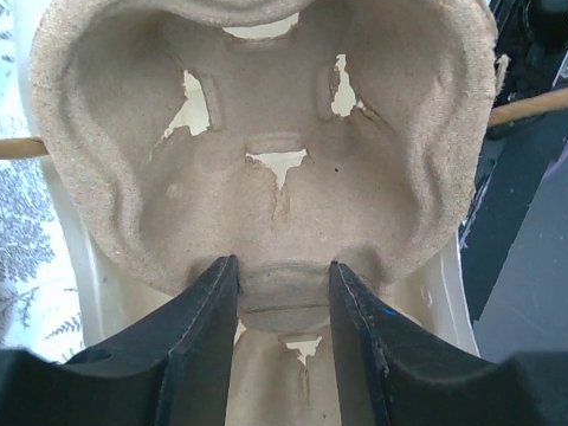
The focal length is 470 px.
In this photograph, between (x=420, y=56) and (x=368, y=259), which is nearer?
(x=420, y=56)

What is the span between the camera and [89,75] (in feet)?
0.353

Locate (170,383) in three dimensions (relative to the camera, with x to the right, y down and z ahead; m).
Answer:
(-0.016, 0.024, 0.065)

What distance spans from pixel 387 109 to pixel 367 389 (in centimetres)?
7.4

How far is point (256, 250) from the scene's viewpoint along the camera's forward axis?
0.148 m

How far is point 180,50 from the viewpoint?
0.130m

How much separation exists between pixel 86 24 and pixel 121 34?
0.043 ft

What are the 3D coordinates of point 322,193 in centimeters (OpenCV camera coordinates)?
(1.2, -0.6, 15.0)

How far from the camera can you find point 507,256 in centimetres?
46.2

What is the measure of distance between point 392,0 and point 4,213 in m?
0.361

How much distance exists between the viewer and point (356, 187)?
14.5 centimetres

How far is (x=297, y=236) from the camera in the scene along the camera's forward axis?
148 millimetres

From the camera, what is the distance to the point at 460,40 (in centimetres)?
9.6

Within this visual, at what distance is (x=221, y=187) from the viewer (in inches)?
6.05

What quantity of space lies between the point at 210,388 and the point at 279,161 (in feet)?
0.270

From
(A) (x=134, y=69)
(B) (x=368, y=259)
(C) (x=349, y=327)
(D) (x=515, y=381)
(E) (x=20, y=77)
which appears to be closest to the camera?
(D) (x=515, y=381)

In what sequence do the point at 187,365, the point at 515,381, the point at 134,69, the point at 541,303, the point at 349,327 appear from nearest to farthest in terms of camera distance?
1. the point at 515,381
2. the point at 187,365
3. the point at 349,327
4. the point at 134,69
5. the point at 541,303

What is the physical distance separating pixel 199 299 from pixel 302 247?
4.9 centimetres

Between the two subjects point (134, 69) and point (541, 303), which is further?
point (541, 303)

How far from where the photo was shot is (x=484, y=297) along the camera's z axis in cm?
46.0

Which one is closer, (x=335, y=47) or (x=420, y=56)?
(x=420, y=56)

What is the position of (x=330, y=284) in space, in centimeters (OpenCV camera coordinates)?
(1.4, 2.1, 13.7)

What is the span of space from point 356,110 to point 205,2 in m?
0.059
